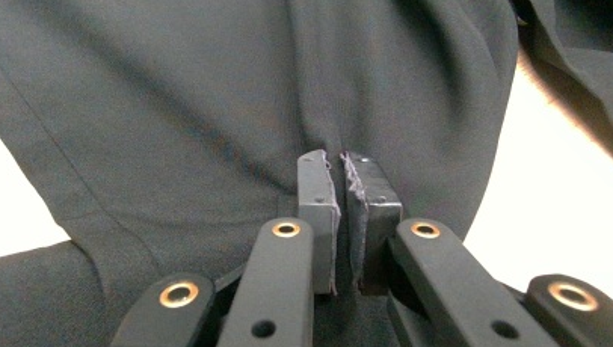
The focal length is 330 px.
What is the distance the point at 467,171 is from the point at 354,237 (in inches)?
2.67

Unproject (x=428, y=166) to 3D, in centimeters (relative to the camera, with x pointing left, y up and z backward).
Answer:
(-4.8, 0.3, -13.0)

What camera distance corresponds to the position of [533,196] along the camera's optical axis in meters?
0.157

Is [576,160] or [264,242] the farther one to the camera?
[576,160]

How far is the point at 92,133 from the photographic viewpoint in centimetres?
10.6

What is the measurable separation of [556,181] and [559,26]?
0.093m

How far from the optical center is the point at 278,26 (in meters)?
0.138

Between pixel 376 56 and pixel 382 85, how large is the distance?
0.013 metres

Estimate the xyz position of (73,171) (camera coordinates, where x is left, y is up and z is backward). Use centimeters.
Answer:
(7.3, 0.1, -10.1)

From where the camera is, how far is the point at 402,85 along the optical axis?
142mm

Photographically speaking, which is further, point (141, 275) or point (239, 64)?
point (239, 64)

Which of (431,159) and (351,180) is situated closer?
(351,180)

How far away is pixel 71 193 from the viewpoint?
0.326 ft

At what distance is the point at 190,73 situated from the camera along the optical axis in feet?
0.391

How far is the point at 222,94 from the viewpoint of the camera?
121 mm

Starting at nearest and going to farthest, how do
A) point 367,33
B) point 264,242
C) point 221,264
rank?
point 264,242 < point 221,264 < point 367,33

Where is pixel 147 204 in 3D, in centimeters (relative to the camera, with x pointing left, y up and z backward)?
(5.1, -1.0, -10.4)

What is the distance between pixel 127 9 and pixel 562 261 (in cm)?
20.8

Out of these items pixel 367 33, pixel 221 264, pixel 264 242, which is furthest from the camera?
pixel 367 33

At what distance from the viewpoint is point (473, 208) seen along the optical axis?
0.126 meters

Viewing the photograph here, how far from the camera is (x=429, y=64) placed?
150 millimetres

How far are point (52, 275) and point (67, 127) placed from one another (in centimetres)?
4.6

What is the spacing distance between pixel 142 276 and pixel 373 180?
2.83 inches
